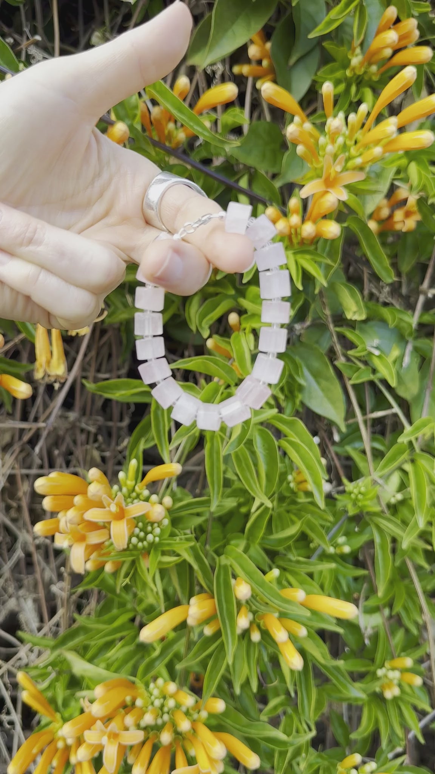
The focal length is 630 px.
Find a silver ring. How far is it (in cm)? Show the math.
Pixel: (158, 194)
Opposite edges: (145, 217), (179, 177)
Apparent size = sqrt((179 - 145)**2 + (217 - 177)**2) = 52 px
True size ~ 2.2 cm
Distance = focal length * true size / apparent size = 630 * 2.2 / 52 = 26.7 cm
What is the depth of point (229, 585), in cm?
27.1
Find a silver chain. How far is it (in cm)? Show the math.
Pixel: (197, 223)
Opposite edges: (173, 237), (224, 211)
Apparent size = sqrt((224 - 173)**2 + (237 - 211)**2) = 57 px
True size ~ 2.2 cm
Distance = focal length * true size / apparent size = 630 * 2.2 / 57 = 24.3 cm
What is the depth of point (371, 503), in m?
0.315
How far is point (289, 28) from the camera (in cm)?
32.7
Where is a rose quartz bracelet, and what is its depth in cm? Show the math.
Pixel: (266, 341)
Opposite edges: (181, 423), (268, 219)
Apparent size = sqrt((268 - 181)**2 + (423 - 219)**2) = 222 px
True size ~ 9.5 cm
Distance = focal length * true size / apparent size = 630 * 9.5 / 222 = 27.0 cm
